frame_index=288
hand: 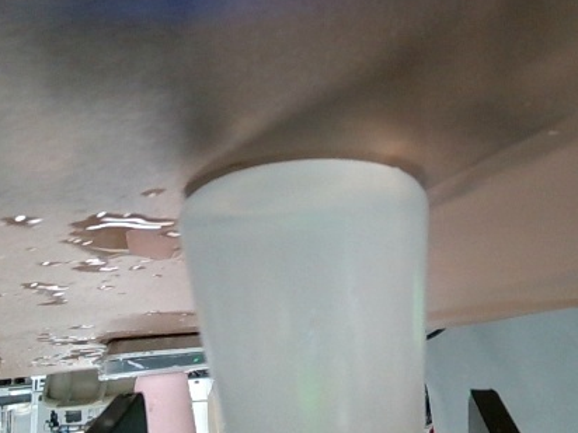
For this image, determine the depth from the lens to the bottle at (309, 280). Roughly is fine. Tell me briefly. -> Approximately 13 centimetres.
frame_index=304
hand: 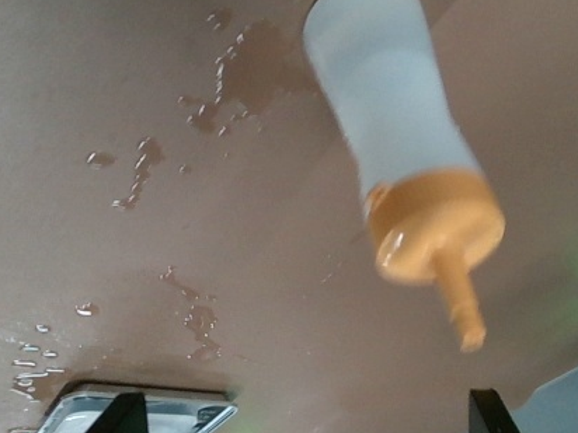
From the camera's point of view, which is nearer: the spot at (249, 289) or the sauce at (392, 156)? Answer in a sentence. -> The sauce at (392, 156) is closer to the camera.
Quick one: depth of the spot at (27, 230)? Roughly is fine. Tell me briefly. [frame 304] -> 42 centimetres, roughly.
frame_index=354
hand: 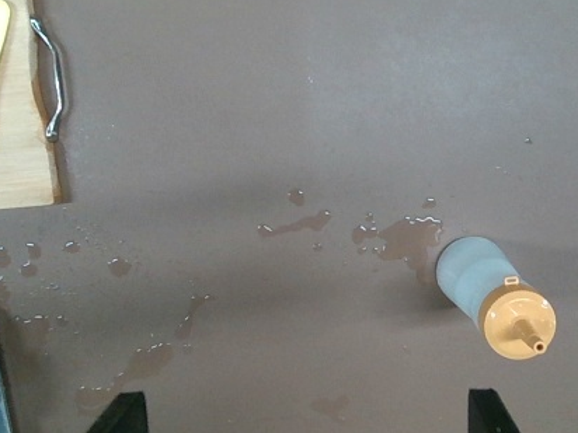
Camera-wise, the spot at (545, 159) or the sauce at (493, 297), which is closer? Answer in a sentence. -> That would be the sauce at (493, 297).
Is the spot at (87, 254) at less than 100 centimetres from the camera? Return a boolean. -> True
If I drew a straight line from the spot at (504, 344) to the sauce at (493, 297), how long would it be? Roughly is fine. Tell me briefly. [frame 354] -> 3 centimetres or so.
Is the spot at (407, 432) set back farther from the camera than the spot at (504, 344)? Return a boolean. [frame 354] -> True
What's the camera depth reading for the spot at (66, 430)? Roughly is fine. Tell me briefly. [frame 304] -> About 62 centimetres from the camera.
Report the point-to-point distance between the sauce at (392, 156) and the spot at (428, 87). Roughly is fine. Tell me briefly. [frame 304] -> Roughly 4 centimetres in a straight line.
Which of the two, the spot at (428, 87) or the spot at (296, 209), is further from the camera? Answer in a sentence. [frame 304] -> The spot at (296, 209) is deeper.
